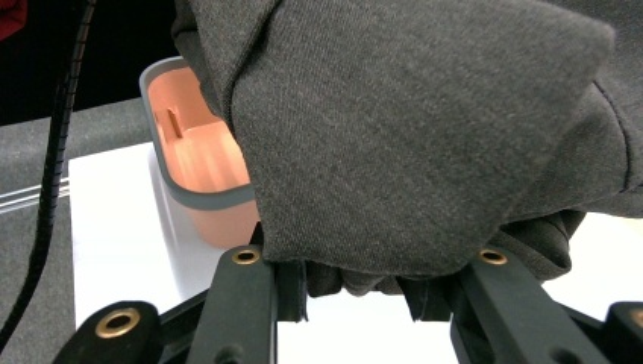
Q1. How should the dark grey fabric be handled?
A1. Grip a fold of it firmly and lift slowly so it doesn't slip or snag.

Q2. Does the camera see pixel (435, 228) from a shorter distance than pixel (46, 331)?
A2. Yes

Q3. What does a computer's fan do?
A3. Keeps its parts cool

Q4. Camera distance of pixel (85, 225), in centimeters? Answer in a sentence.
A4. Pixel (85, 225) is at a depth of 30.2 cm.

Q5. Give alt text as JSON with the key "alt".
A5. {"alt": "Dark grey fabric at a black gripper, with a peach-coloured container with a grey rim behind it"}

Q6. The pink bin at (202, 169) is how far from the camera, in centimeters? Answer in a sentence.
A6. Along the camera's viewing axis, the pink bin at (202, 169) is 35.2 cm out.

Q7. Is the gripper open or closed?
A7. Partly open, fingers apart

Q8. Which one is more in the foreground, pixel (185, 216) or pixel (334, 207)? Answer in a sentence.
A8. The nearer to the camera, of pixel (185, 216) and pixel (334, 207), is pixel (334, 207).

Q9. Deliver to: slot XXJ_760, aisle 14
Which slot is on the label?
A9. The label gives slot XXJ_760.

